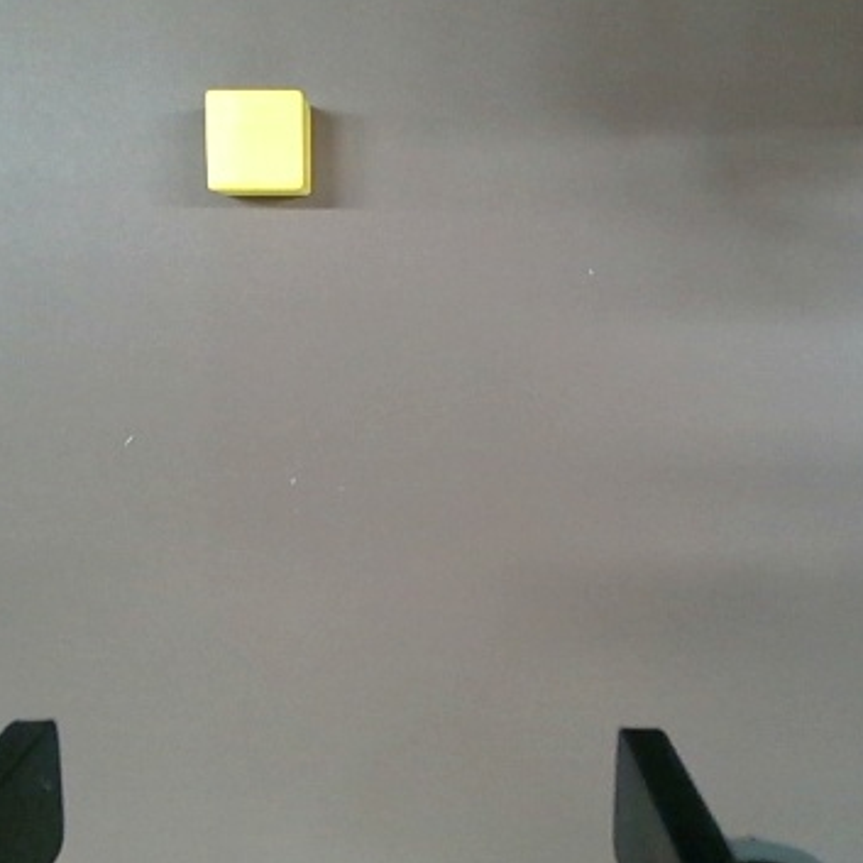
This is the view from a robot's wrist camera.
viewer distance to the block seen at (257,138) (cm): 47.9
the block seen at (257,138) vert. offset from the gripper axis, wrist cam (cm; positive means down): -15.8
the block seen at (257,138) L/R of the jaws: left
